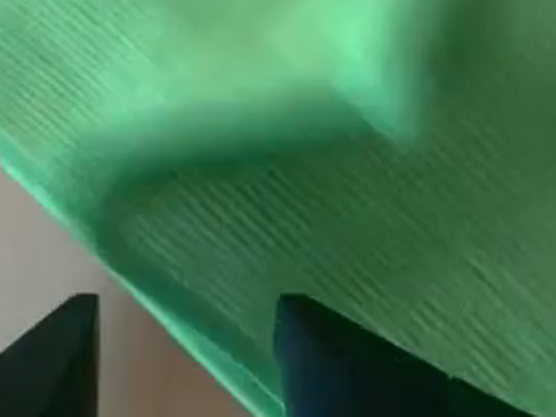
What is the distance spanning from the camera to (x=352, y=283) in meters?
0.130

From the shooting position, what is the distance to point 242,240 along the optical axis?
0.433ft

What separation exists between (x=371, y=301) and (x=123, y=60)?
7.0cm

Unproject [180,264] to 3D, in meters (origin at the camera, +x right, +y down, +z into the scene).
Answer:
(-0.020, 0.011, 0.132)

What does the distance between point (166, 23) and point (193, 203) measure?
0.039 meters

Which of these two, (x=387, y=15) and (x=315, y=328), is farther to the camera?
(x=387, y=15)

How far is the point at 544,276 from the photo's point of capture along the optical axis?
5.02 inches

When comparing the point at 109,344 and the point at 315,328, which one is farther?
the point at 109,344

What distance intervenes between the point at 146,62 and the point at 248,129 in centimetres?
2.7

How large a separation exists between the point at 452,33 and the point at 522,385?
0.065 m

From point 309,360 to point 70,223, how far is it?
0.219 feet

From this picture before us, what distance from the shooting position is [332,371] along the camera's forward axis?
0.283 ft

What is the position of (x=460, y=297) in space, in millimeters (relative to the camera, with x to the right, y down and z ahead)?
(32, 16, 128)

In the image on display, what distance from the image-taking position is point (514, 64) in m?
0.132

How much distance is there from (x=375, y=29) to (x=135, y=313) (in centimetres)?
7.3

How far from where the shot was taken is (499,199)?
0.129 meters

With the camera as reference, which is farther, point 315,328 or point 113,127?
point 113,127

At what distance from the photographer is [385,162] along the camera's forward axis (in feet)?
0.432

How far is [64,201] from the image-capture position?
0.446 feet

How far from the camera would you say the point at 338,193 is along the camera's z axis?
0.132 m

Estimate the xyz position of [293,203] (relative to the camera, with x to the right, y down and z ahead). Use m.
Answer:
(0.002, -0.001, 0.132)
